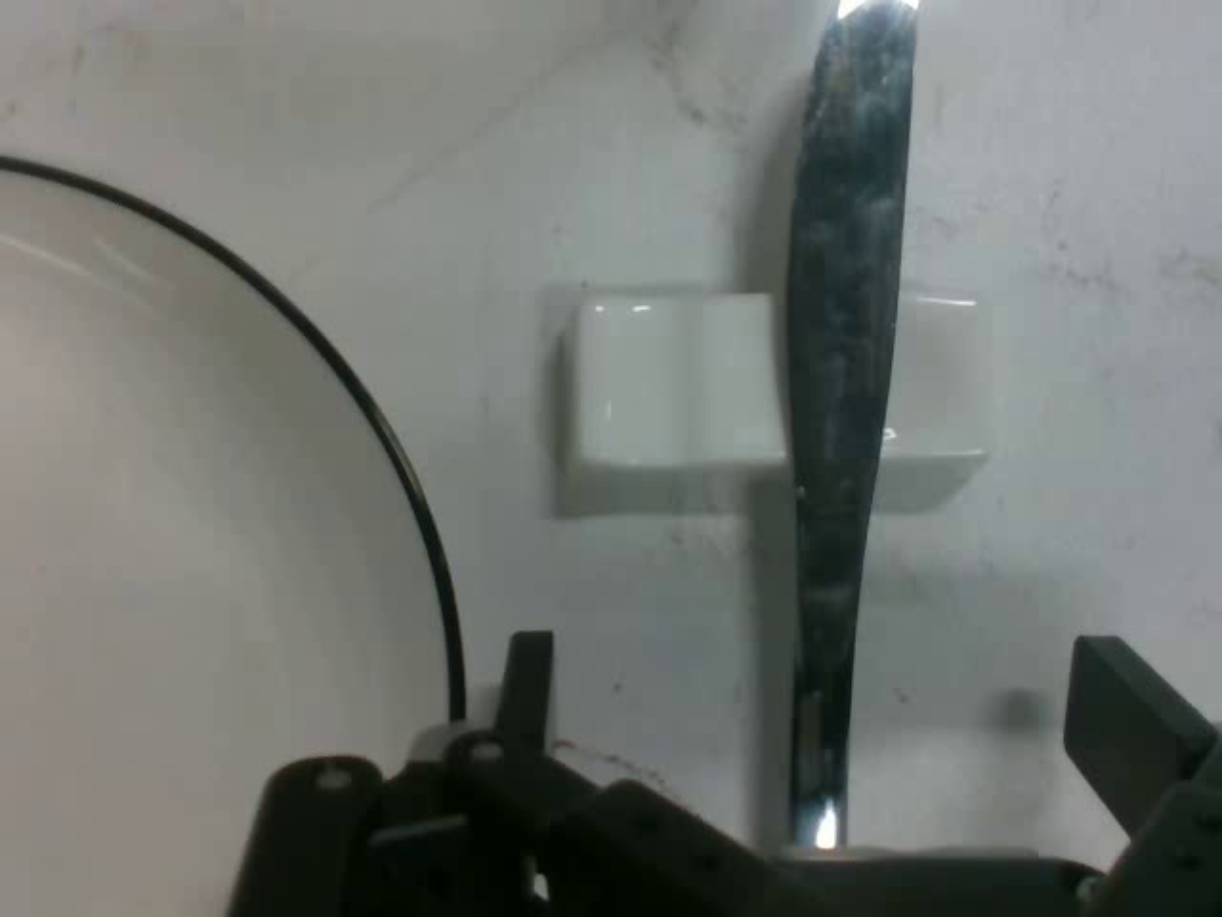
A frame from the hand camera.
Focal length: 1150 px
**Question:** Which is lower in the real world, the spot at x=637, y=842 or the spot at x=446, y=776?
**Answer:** the spot at x=446, y=776

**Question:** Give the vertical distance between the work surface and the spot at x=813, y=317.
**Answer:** 20 mm

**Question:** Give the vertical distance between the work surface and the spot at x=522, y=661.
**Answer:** 35 mm

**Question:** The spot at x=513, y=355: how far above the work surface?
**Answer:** 0 mm

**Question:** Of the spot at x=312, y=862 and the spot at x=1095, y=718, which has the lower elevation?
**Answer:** the spot at x=1095, y=718

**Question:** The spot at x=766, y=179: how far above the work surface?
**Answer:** 0 mm

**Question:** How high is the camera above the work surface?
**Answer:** 199 mm

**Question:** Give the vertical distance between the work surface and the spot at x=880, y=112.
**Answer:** 25 mm

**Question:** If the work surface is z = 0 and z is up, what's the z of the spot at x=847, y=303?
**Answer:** 21 mm

